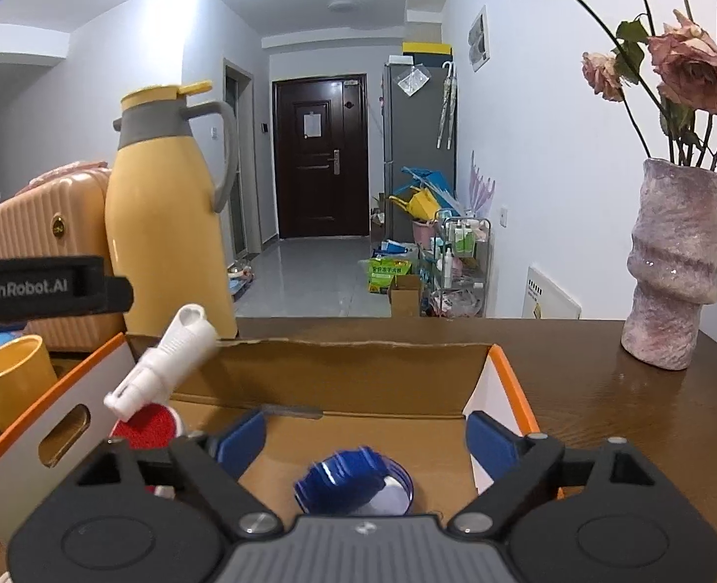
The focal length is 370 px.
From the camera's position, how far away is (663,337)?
1.045ft

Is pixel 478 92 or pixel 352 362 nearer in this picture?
pixel 352 362

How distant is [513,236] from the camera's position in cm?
151.4

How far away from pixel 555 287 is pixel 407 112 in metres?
2.088

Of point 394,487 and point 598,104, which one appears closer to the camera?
point 394,487

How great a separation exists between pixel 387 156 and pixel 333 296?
1188mm

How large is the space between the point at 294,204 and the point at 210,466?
15.484 ft

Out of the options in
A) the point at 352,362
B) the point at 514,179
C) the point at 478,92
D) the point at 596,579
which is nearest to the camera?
the point at 596,579

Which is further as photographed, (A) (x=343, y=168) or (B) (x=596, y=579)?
(A) (x=343, y=168)

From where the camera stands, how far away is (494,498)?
0.060m

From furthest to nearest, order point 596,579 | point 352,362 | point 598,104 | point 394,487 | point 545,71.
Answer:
point 545,71 → point 598,104 → point 352,362 → point 394,487 → point 596,579

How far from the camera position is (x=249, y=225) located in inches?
153.80

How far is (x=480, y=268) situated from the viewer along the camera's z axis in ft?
6.212

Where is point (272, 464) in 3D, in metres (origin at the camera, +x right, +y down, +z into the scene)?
(-0.063, 0.124, 0.239)

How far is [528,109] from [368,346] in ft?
4.656

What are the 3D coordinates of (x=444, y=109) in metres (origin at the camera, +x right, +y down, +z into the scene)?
(0.655, -1.435, 2.570)

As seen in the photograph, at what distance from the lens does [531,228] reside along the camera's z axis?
131.1 centimetres

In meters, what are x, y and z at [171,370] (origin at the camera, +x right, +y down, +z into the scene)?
(-0.139, 0.056, 0.243)

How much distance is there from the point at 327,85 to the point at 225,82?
1520mm

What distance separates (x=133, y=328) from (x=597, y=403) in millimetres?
503

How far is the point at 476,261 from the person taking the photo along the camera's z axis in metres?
1.868

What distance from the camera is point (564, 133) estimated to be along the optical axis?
97.5 cm

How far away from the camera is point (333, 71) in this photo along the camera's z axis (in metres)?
3.985
